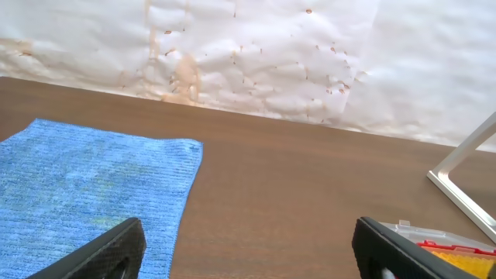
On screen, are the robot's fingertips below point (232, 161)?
yes

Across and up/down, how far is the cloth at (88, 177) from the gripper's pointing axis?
225 millimetres to the left, 125 millimetres down

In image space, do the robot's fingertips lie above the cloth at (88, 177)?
no

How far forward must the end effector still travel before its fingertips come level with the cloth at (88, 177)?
199 millimetres

